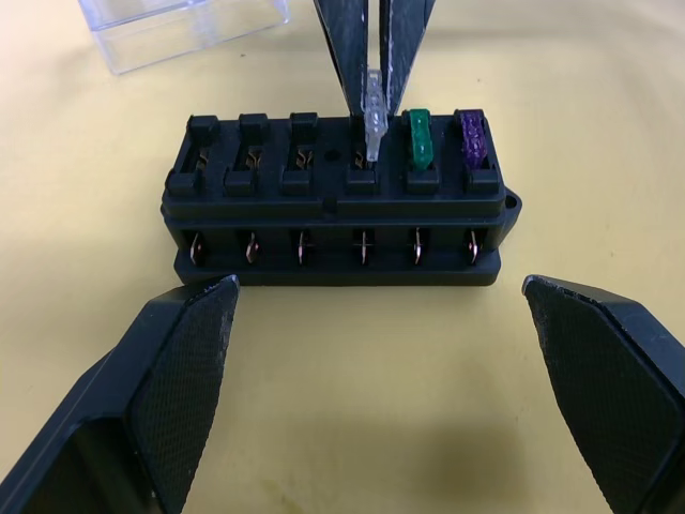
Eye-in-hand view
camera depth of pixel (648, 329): 3 in.
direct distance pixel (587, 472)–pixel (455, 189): 3 in.
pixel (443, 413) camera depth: 4 in.
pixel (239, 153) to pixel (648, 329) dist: 4 in.
